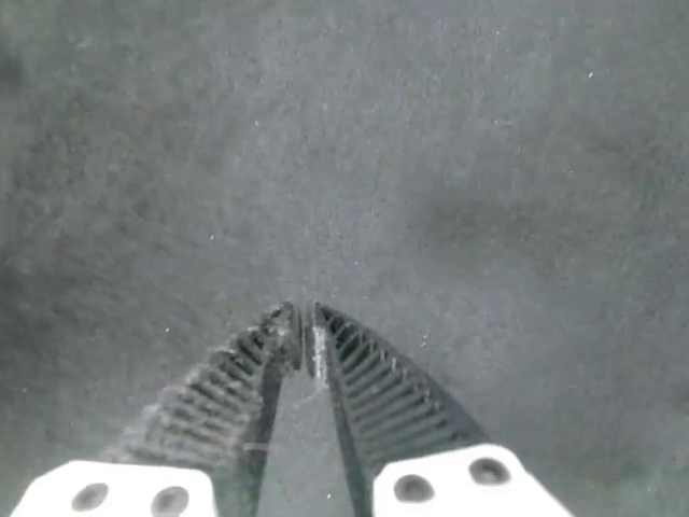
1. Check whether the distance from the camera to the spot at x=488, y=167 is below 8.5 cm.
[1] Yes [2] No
[2]
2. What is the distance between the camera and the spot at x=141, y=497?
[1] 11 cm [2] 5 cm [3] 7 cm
[3]
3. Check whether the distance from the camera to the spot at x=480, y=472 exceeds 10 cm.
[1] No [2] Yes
[1]
